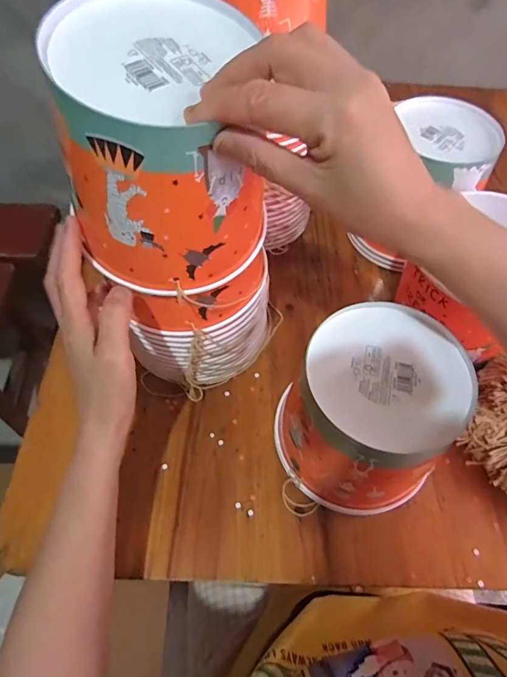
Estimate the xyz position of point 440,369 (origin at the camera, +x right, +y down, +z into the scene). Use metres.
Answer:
(0.150, 0.025, 0.322)

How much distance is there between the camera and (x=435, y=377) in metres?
0.318

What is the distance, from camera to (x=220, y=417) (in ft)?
1.444

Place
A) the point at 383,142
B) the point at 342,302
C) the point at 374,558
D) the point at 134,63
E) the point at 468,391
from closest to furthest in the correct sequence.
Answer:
the point at 383,142 → the point at 134,63 → the point at 468,391 → the point at 374,558 → the point at 342,302

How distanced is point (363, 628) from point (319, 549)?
7.2cm

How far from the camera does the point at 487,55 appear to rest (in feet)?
2.499

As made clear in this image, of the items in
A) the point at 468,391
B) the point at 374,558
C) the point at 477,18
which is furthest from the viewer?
the point at 477,18

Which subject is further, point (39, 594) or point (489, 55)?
point (489, 55)

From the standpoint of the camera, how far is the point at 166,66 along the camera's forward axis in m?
0.251

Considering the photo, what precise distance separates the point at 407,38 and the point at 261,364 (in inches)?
26.92

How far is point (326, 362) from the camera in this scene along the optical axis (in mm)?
322

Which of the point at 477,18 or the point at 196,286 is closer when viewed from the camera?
the point at 196,286

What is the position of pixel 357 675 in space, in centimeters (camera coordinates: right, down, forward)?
(6.3, 20.3, 23.5)

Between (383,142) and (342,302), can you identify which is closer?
(383,142)

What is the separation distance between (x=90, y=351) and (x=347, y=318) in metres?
0.204

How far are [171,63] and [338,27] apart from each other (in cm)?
63.7

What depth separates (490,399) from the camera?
1.348ft

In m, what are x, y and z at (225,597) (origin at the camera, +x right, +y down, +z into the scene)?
(-0.034, 0.313, 0.478)

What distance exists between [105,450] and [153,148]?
0.675 ft

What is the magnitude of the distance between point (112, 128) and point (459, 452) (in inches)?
16.55

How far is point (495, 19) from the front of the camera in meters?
0.723

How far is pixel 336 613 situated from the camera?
1.087 ft

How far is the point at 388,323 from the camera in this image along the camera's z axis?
0.341 m
